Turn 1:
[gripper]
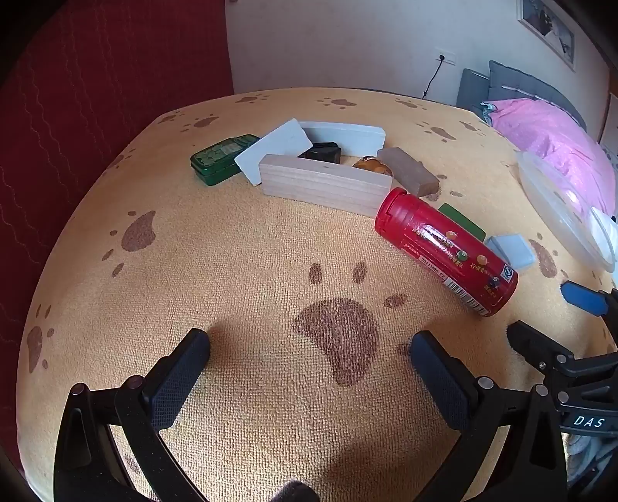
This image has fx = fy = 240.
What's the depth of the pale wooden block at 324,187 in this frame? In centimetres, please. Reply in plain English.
The distance from the camera to the pale wooden block at 324,187 is 15.3 cm.
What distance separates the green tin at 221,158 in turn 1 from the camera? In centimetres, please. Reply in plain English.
The range from the camera to the green tin at 221,158 in turn 1 is 17.8 cm.
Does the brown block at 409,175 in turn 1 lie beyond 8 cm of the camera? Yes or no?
Yes.
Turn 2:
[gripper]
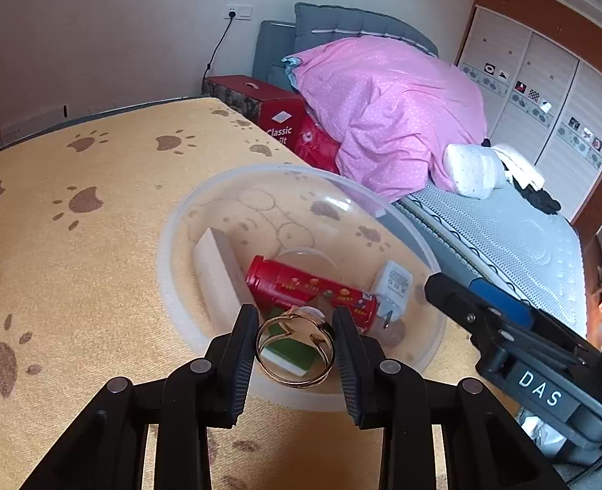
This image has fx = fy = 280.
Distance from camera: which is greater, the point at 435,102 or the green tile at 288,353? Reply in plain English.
Depth comparison of the point at 435,102 and the green tile at 288,353: the farther is the point at 435,102.
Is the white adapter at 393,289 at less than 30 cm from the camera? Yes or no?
Yes.
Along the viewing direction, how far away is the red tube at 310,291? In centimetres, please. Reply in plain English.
The red tube at 310,291 appears at a camera distance of 17.9 cm.
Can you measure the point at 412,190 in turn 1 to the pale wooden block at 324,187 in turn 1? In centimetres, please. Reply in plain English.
A straight line from the point at 412,190 in turn 1 to the pale wooden block at 324,187 in turn 1 would be 7.9 cm long.
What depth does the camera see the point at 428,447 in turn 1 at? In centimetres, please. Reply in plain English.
Along the camera's viewing axis, the point at 428,447 in turn 1 is 7.5 cm out.
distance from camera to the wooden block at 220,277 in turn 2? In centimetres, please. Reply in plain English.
The estimated depth of the wooden block at 220,277 in turn 2 from the camera is 17.4 cm.
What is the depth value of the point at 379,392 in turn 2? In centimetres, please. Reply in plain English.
The point at 379,392 in turn 2 sits 7.1 cm from the camera.
